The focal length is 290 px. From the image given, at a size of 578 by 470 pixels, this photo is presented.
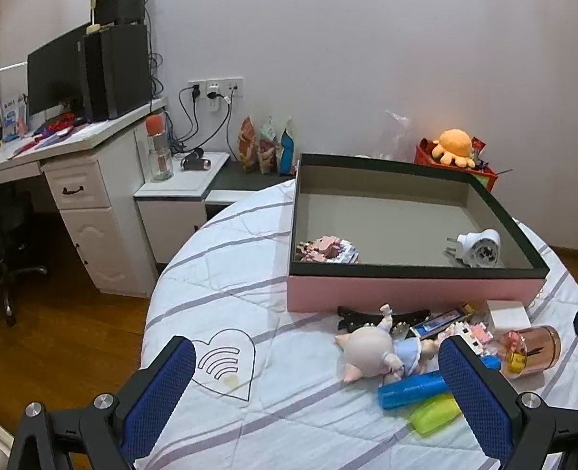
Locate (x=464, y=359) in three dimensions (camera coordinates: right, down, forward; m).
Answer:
(0.060, 0.043, 0.081)

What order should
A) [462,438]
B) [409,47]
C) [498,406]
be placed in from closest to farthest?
[498,406] → [462,438] → [409,47]

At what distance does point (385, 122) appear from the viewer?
1.094 meters

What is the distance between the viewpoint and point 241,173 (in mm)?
1211

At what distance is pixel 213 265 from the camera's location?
0.307 m

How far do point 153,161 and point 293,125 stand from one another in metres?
0.602

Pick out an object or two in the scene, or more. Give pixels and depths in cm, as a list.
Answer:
- pig doll (376, 351): 19.3 cm
- white desk (79, 188): 83.3 cm
- green tube (433, 413): 16.4 cm
- pink box (417, 292): 24.2 cm
- round bed (273, 416): 18.1 cm
- white plug adapter (479, 247): 28.1 cm

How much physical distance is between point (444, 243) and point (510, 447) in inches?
13.26

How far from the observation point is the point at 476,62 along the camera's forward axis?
917mm

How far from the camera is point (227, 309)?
0.260 m

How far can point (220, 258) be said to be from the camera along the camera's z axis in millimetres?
315

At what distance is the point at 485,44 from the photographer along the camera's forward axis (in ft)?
2.801

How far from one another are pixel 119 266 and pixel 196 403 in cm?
108.3

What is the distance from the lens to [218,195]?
106.5 cm

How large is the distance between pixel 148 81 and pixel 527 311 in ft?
4.595

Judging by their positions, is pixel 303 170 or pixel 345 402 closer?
pixel 345 402

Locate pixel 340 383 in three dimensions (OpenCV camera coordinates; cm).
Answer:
(3.8, 11.4, 20.2)

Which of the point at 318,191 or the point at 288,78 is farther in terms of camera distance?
the point at 288,78
